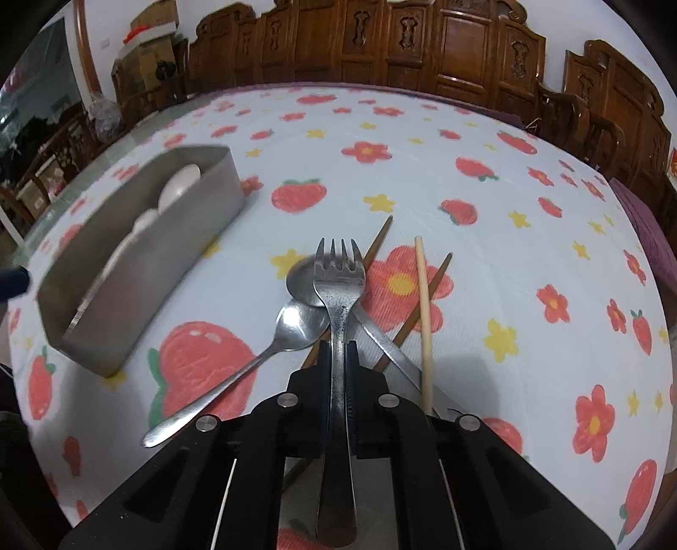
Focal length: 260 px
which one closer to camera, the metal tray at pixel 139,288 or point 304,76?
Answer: the metal tray at pixel 139,288
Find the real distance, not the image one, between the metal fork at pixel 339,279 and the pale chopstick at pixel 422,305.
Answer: approximately 5.2 centimetres
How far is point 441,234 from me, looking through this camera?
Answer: approximately 18.7 centimetres
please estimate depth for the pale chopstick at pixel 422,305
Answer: approximately 15.0 centimetres
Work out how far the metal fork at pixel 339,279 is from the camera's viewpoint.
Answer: approximately 14.8 centimetres
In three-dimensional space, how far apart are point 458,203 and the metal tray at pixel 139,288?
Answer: approximately 26.2 centimetres
